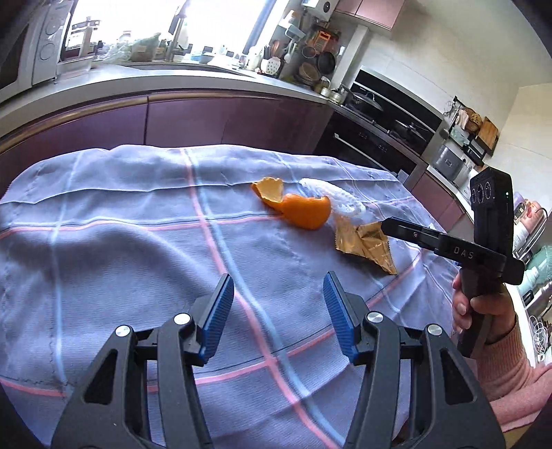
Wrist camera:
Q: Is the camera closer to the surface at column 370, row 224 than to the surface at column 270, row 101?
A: Yes
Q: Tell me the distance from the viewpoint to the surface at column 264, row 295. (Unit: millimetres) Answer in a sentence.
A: The depth of the surface at column 264, row 295 is 180 millimeters.
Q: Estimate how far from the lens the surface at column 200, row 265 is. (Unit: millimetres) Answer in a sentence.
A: The depth at the surface at column 200, row 265 is 175 millimeters.
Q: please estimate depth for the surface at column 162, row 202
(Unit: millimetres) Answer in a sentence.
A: Along the camera's viewing axis, the surface at column 162, row 202 is 207 millimeters out.
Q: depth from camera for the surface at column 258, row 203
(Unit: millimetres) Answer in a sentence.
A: The distance between the lens and the surface at column 258, row 203 is 270 millimeters.
